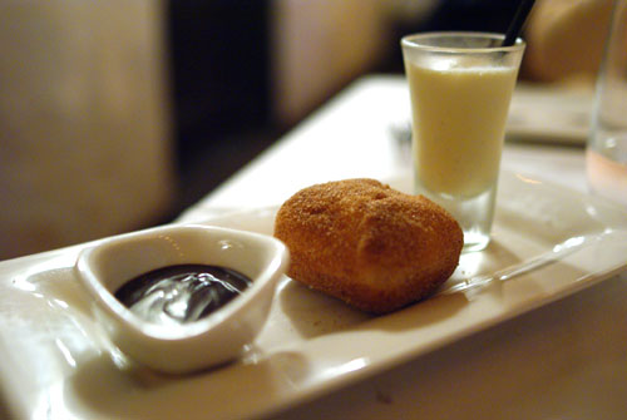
The bowl rim @ (182, 329) is at a depth of 264 mm.
The white creamy drink in glass has a depth from the camera of 368 mm.
The estimate for the length of the bowl rim @ (182, 329) is 64 mm.
A ruler laid along the dark chocolate sauce @ (181, 292) would read about 45 mm.
In the real world, the longest dimension of the white creamy drink in glass is about 95 mm.
